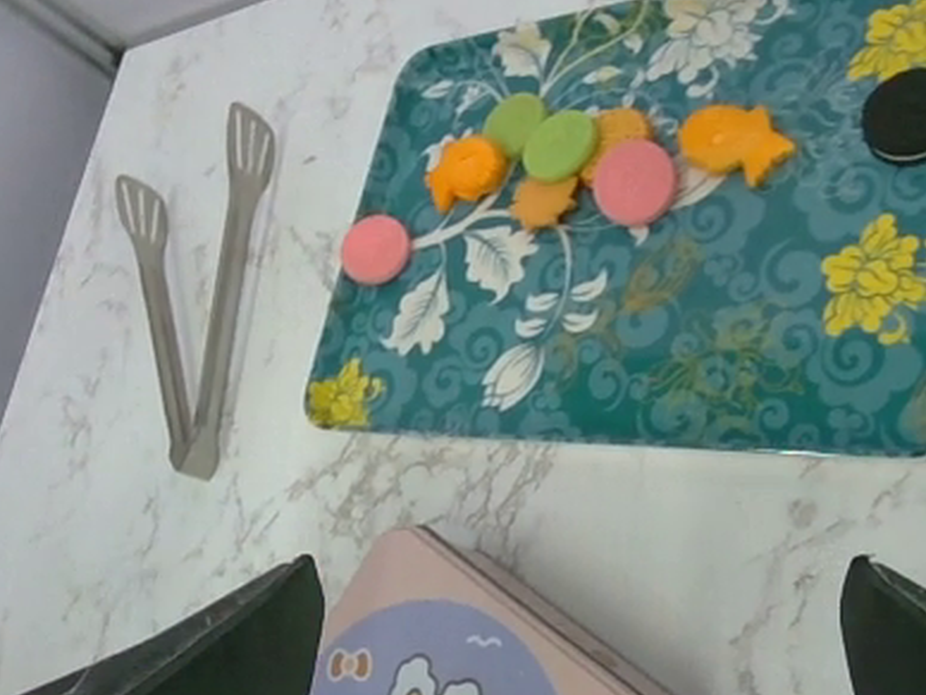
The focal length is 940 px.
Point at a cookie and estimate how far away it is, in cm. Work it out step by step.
Location: (569, 163)
Opposite edges: (532, 175), (589, 118)
Size in pixels = sqrt((589 - 532)**2 + (175 - 118)**2) = 81 px
Physical size ~ 4.3 cm
Distance = focal length * physical size / size in pixels = 940 * 4.3 / 81 = 49.9 cm
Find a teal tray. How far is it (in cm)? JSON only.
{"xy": [783, 335], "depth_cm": 43.3}
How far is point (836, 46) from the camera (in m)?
0.468
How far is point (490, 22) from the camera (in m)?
0.611
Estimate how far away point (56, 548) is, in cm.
66.4
